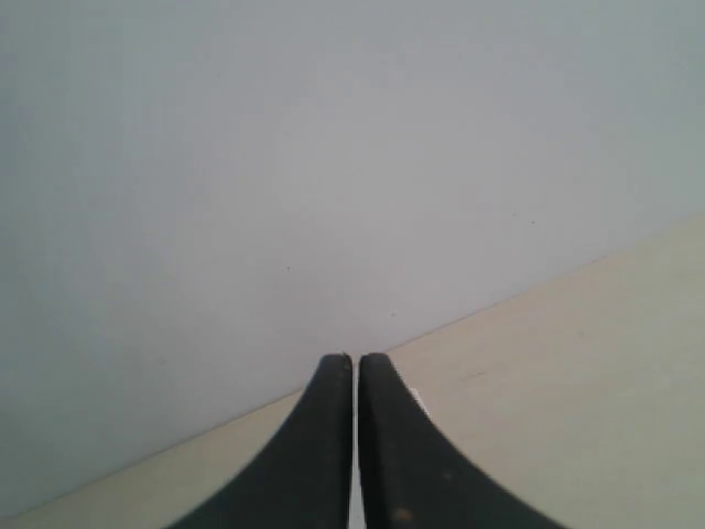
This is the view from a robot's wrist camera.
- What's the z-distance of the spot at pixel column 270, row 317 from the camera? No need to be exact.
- Approx. 29 inches.
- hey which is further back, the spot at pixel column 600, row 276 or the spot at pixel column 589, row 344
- The spot at pixel column 600, row 276.
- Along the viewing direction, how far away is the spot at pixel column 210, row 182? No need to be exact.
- Approx. 26 inches.
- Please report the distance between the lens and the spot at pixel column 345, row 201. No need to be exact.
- Approx. 26 inches.
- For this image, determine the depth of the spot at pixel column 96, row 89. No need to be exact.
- Approx. 25 inches.
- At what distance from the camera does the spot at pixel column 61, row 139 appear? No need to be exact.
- Approx. 26 inches.
